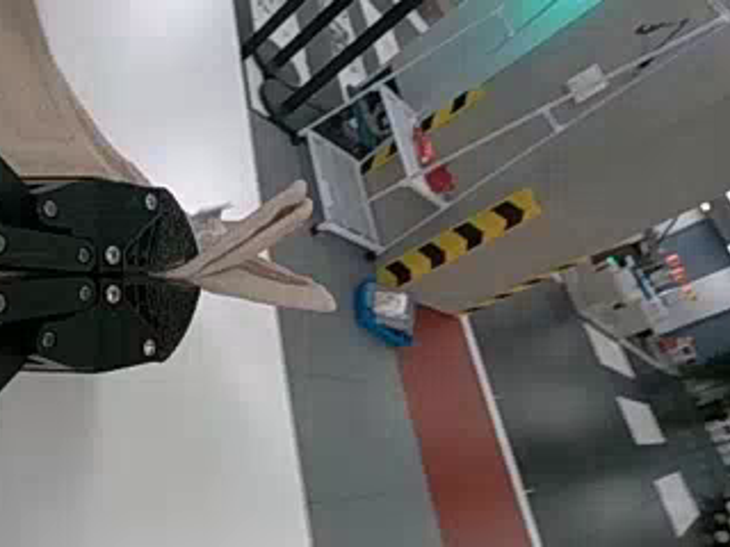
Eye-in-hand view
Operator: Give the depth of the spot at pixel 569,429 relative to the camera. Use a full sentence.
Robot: The range from the camera to the spot at pixel 569,429 is 380.8 centimeters.
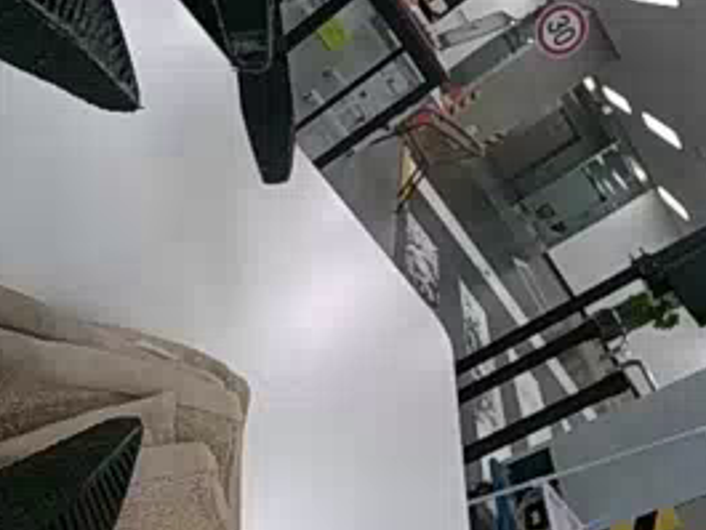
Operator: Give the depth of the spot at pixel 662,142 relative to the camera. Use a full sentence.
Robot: The range from the camera to the spot at pixel 662,142 is 633.1 centimeters.
